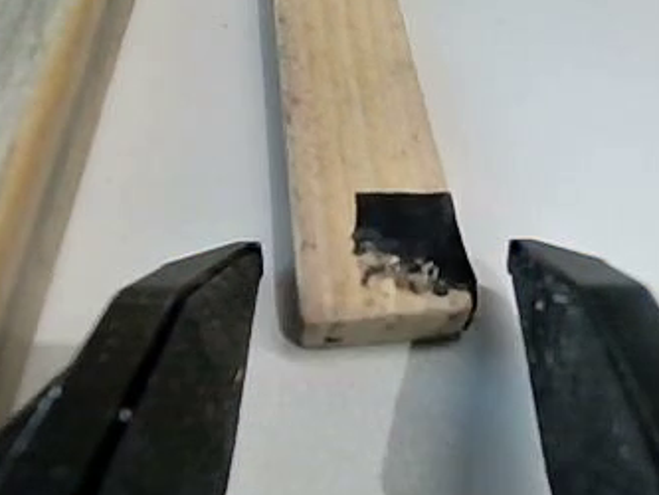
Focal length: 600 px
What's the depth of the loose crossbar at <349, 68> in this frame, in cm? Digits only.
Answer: 12.1
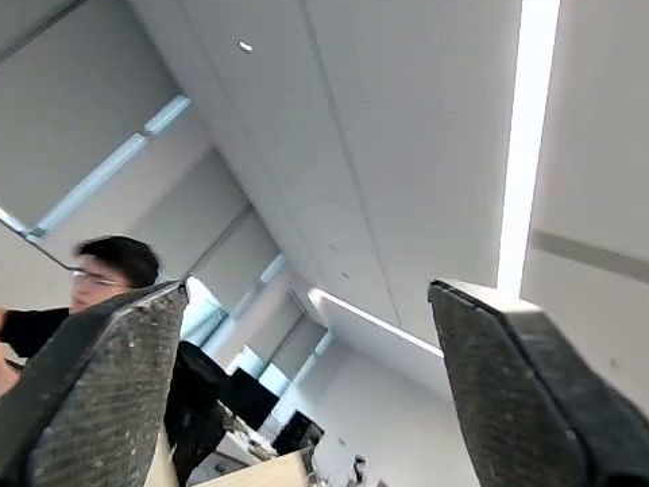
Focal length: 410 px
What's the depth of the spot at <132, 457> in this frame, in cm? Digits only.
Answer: 7.0
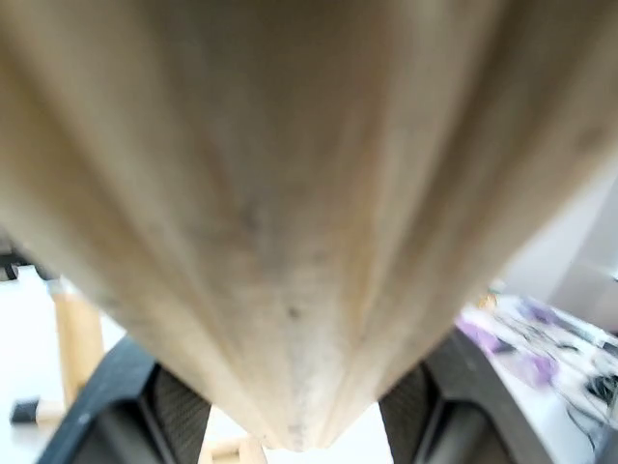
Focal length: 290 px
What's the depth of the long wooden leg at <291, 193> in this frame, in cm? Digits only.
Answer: 4.3
